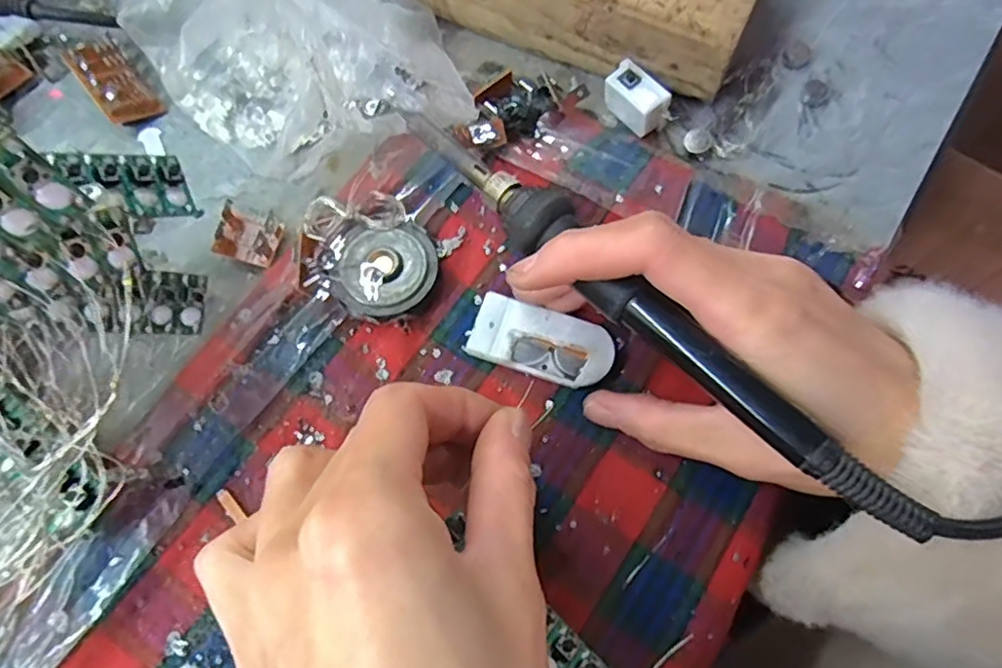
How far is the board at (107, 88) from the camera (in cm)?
25.6
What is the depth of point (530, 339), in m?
0.22
